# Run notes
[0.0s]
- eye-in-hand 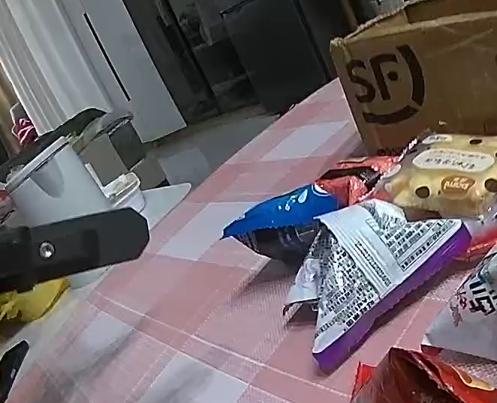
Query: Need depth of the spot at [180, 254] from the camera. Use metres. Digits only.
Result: 0.43
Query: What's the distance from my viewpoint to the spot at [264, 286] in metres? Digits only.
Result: 0.31
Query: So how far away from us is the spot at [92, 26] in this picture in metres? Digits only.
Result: 3.64
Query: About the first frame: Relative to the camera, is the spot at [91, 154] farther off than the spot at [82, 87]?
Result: no
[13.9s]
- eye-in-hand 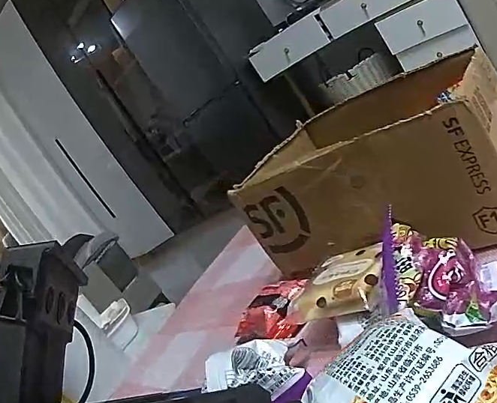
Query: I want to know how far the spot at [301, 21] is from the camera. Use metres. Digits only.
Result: 2.25
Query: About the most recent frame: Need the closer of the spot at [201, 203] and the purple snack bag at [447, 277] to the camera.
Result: purple snack bag at [447, 277]
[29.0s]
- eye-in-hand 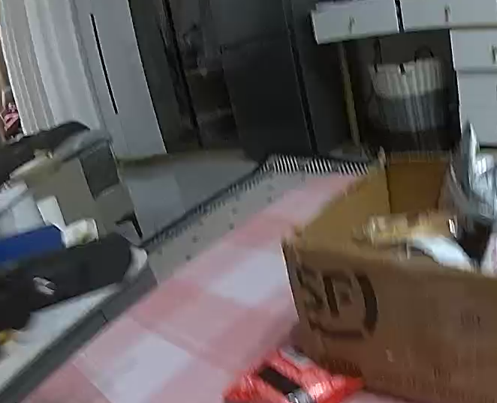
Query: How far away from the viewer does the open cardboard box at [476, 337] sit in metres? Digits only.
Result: 0.21
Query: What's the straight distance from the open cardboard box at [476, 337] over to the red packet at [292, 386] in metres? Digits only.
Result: 0.14
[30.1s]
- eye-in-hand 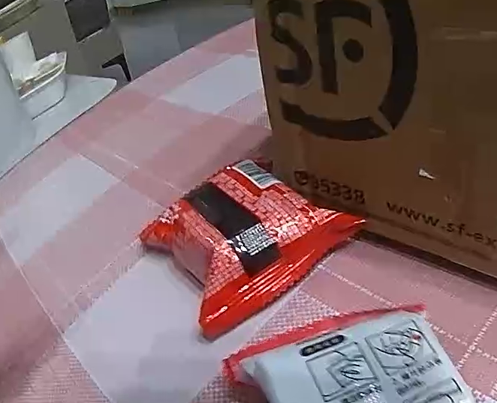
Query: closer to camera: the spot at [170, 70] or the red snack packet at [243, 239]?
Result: red snack packet at [243, 239]
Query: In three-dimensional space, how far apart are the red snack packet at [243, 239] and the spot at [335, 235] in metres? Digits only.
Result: 0.03
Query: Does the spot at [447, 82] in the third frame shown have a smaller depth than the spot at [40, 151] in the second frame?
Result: yes
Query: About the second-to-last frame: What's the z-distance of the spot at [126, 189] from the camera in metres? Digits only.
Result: 2.31
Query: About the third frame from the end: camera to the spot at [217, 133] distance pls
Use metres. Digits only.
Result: 3.00
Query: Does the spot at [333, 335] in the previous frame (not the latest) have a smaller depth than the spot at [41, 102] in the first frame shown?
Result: yes
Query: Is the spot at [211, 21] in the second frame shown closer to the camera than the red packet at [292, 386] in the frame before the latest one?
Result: no
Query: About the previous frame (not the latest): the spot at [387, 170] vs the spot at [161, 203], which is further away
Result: spot at [161, 203]
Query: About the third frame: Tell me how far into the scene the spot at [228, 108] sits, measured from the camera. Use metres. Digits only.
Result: 3.16
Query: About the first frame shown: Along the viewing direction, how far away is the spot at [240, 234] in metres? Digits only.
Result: 0.28
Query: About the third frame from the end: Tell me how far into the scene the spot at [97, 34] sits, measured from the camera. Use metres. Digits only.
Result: 3.21
